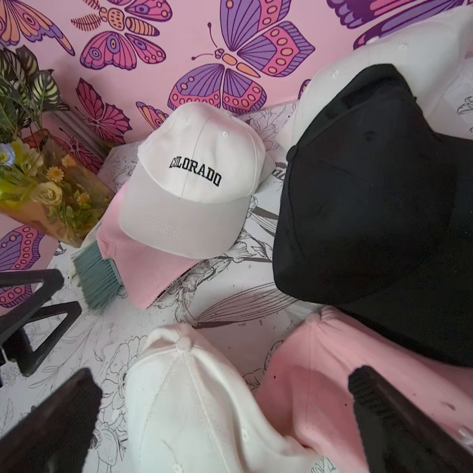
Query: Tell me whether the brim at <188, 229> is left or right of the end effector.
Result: Left.
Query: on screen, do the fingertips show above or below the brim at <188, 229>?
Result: Below.
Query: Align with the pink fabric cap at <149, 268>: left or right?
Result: Left.
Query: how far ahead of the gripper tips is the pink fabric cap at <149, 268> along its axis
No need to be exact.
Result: 24 centimeters.
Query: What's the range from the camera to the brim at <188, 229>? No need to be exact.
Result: 35 centimeters.
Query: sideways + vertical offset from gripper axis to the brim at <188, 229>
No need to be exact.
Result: Left: 5 centimeters, down: 6 centimeters.
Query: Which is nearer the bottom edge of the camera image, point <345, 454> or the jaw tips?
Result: Point <345, 454>.
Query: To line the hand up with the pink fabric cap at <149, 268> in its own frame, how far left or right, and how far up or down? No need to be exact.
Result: Left: 10 centimeters, down: 12 centimeters.
